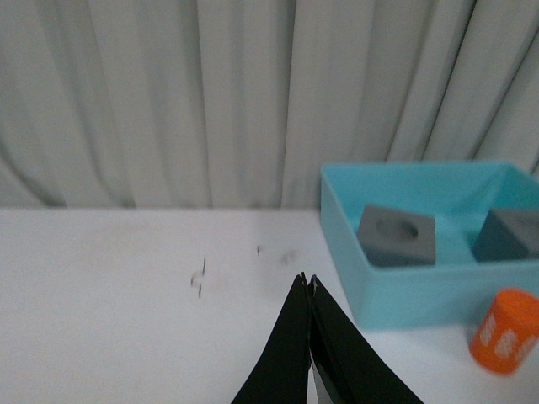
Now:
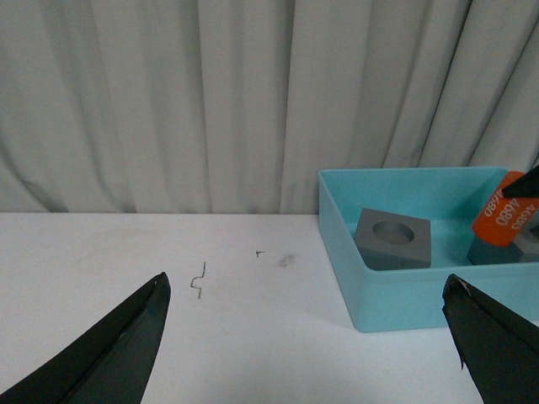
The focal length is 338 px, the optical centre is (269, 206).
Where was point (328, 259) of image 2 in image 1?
[329, 256]
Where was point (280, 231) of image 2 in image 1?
[282, 228]
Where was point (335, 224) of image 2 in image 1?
[337, 220]
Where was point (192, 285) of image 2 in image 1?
[192, 283]
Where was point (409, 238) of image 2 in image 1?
[413, 235]
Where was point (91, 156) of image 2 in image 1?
[89, 151]
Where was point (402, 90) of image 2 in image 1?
[407, 83]
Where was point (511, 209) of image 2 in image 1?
moved
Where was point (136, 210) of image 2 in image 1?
[134, 204]
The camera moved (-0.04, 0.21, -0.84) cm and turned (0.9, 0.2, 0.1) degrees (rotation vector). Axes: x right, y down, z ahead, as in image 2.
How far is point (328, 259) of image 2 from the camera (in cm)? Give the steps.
In image 1: (329, 256)
Lens distortion: small
Without the rotation = (329, 256) rotated by (-0.9, -0.2, -0.1) degrees = (328, 261)
Parallax in y = 261 - 259 = 2 px, too small to triangulate
Depth by eye ≈ 50.1 cm
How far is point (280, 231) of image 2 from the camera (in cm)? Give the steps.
In image 1: (282, 228)
Lens distortion: small
Without the rotation = (282, 228) rotated by (-0.9, -0.2, -0.1) degrees = (281, 233)
Parallax in y = 233 - 231 = 2 px, too small to triangulate
Depth by eye ≈ 56.0 cm
